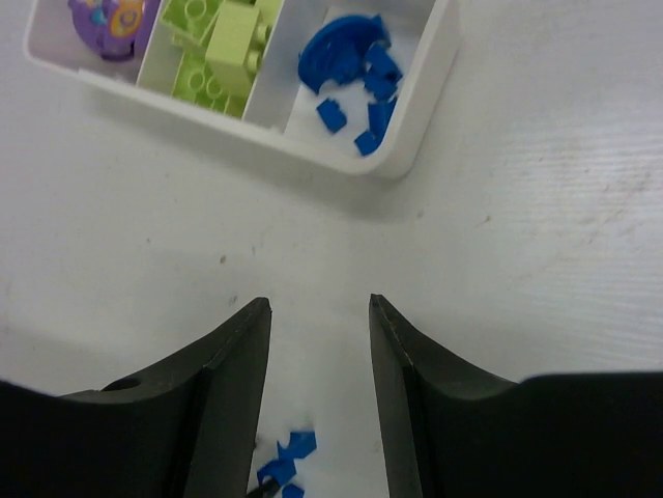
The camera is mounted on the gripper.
1. gripper left of the yellow-green brick @ (240, 35)?
no
2. Is the small blue brick @ (333, 116) more than 26 centimetres from the gripper's fingertips in a straight line?
no
3. Judging by the image, which way, down or up, should the small blue brick @ (333, 116) go to reach the yellow-green brick @ (240, 35)?
up
